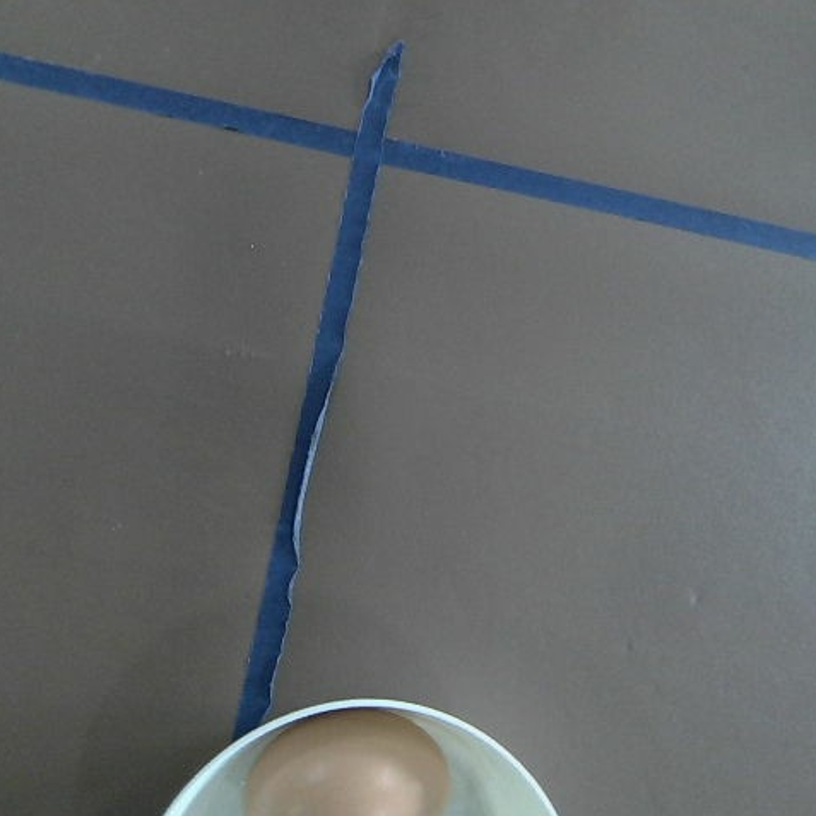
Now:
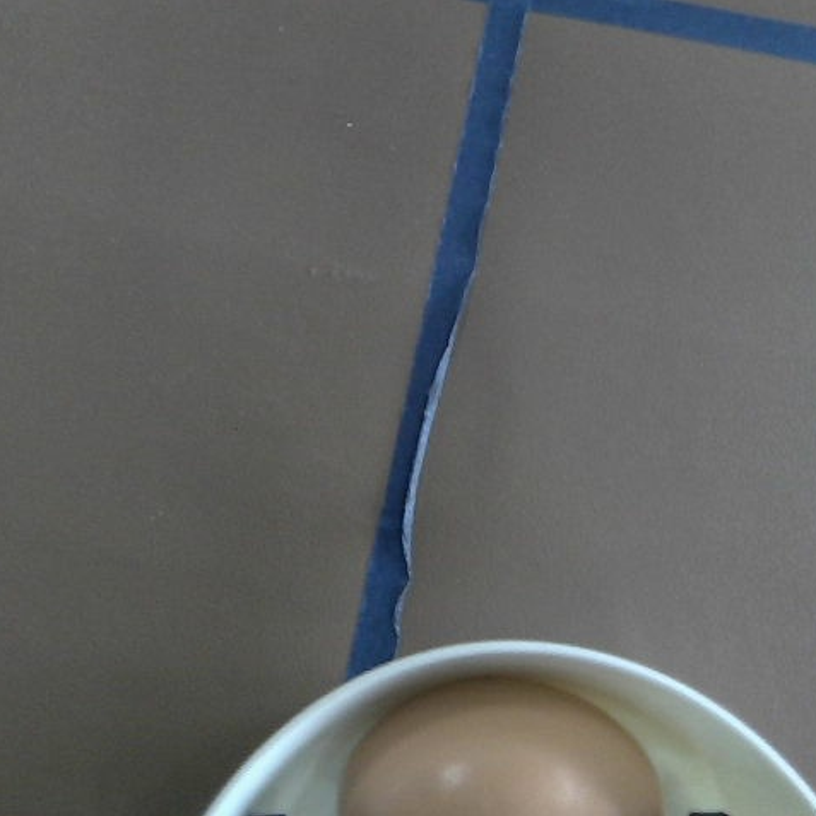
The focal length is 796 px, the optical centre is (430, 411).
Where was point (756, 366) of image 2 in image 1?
[535, 417]
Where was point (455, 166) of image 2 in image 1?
[329, 277]
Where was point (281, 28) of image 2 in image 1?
[201, 172]
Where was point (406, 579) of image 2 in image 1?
[296, 566]
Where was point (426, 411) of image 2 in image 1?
[309, 451]
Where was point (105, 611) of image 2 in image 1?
[79, 597]
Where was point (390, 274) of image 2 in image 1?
[283, 354]
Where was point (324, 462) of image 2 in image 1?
[236, 488]
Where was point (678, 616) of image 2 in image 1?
[480, 587]
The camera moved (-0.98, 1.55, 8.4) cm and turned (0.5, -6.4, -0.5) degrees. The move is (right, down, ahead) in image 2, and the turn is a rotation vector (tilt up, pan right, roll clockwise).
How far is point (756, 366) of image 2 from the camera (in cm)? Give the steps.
Same point in image 1: (535, 417)
Lens distortion: small
Without the rotation = (535, 417) rotated by (-0.5, 6.4, 0.5) degrees = (627, 425)
Shift in x = 627 − 756 = -129 px
Pixels from centre = 627 − 430 = 197 px
Depth = (focal length × move right − pixels from centre × move ahead) / shift = (796 × (-0.98) − 197 × 8.4) / (-129) = (-780.08 − 1654.8) / (-129) = -2434.88 / (-129) = 18.9 cm
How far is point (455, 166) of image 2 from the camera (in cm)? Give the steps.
Same point in image 1: (329, 277)
Lens distortion: small
Without the rotation = (329, 277) rotated by (-0.5, 6.4, 0.5) degrees = (420, 285)
Shift in y = 285 − 166 = 119 px
Pixels from centre = 285 − 411 = -126 px
Depth = (focal length × move down − pixels from centre × move ahead) / shift = (796 × 1.55 − (-126) × 8.4) / 119 = (1233.8 − (-1058.4)) / 119 = 2292.2 / 119 = 19.3 cm
